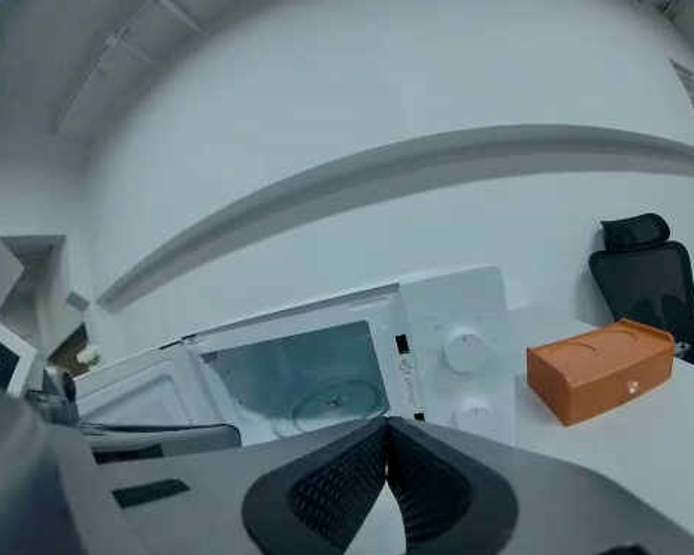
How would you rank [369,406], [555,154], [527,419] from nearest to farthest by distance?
[527,419]
[369,406]
[555,154]

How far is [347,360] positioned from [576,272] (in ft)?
3.448

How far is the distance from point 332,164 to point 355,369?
0.748 meters

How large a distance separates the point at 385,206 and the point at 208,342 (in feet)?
2.681

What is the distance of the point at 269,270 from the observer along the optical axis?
1.083m

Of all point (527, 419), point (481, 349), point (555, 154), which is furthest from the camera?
point (555, 154)

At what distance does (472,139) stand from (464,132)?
0.075 m

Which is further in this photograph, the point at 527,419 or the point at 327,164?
the point at 327,164

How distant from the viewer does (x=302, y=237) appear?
1.034 m

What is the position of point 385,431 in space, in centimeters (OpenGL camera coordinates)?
(1.5, -6.9, -8.7)

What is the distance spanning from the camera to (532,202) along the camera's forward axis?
0.750 metres

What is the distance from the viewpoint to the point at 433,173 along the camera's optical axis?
2.852 ft

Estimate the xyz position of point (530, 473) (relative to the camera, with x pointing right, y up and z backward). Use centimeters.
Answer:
(4.8, -5.4, -3.5)

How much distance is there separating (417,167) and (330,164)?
1.172 ft

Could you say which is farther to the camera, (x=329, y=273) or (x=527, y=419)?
(x=329, y=273)

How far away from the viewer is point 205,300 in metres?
1.210

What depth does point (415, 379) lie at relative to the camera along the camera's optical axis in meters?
0.229

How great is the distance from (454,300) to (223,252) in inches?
48.83

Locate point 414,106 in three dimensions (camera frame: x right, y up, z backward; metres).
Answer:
(0.227, 0.662, -0.741)

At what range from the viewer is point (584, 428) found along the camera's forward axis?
159 mm

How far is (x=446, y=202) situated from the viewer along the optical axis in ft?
2.812

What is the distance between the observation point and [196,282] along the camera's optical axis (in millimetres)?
1225
